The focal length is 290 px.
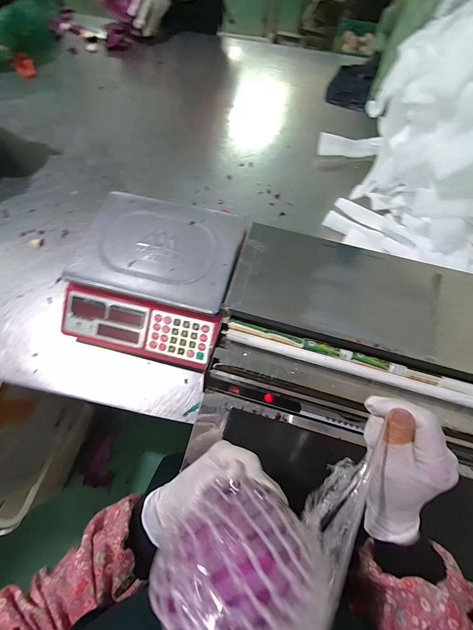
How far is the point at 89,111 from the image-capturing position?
82.7 cm

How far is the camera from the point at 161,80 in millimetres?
1056

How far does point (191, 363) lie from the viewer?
53.3 cm

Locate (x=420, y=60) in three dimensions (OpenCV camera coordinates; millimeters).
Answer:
(327, -452, 513)

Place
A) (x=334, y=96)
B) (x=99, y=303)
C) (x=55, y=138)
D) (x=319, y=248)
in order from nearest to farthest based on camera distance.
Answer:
(x=319, y=248) < (x=99, y=303) < (x=55, y=138) < (x=334, y=96)

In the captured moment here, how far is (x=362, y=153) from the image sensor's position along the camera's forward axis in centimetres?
75.7

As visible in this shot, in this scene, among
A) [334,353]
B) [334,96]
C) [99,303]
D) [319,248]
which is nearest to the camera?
[334,353]

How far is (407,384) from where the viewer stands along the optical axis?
0.41 metres

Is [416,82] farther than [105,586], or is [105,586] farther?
[416,82]

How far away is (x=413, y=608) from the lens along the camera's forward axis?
242 millimetres

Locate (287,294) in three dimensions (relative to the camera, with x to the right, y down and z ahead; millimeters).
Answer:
(80, -32, 453)

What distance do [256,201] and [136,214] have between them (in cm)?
31.2

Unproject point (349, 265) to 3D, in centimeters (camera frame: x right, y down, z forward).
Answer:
(18.4, -8.1, 47.3)

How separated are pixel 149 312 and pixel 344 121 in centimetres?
81.5

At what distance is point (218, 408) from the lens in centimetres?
44.8

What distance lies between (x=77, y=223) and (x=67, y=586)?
67.7cm

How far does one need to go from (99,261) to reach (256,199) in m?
0.42

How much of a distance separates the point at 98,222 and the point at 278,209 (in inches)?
16.50

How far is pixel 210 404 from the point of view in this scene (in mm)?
450

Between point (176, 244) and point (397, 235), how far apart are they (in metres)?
0.48

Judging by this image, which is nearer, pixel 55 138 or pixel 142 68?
pixel 55 138

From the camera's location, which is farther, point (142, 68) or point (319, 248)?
point (142, 68)

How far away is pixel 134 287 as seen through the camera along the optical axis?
50.2 cm
